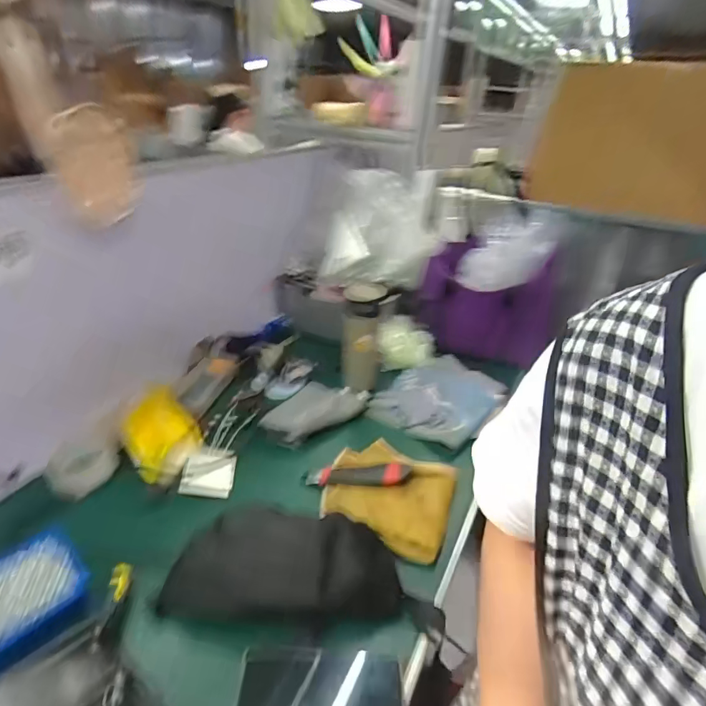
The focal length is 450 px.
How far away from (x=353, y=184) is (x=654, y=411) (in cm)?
85.4

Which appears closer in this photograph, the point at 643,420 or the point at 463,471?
the point at 643,420

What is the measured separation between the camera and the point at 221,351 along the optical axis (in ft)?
3.010

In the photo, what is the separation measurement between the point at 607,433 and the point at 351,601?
37.8cm

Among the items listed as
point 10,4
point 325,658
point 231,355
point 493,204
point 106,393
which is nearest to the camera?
point 325,658

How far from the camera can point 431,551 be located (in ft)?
1.886

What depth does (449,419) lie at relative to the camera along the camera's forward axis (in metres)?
0.812

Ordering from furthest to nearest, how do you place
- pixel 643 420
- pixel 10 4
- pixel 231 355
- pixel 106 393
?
pixel 231 355, pixel 106 393, pixel 10 4, pixel 643 420

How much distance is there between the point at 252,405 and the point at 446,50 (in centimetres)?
191.0

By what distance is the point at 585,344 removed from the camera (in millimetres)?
238

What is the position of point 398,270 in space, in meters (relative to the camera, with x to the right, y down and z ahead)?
(0.102, -0.183, 0.987)

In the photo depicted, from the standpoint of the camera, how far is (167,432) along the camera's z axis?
70.2 cm

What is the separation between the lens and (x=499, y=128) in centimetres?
225.9

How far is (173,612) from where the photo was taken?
487mm

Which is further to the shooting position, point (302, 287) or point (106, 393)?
point (302, 287)

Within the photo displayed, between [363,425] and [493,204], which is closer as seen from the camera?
[363,425]

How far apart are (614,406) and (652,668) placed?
11.1 cm

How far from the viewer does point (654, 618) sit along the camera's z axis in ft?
0.602

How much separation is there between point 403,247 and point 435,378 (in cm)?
29.3

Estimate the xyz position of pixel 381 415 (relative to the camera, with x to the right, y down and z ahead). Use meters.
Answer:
(0.053, 0.116, 0.831)

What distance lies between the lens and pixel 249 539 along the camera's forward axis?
494mm

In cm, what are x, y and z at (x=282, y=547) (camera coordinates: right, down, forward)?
(-7.8, 21.6, 49.6)

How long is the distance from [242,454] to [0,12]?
2.293 feet
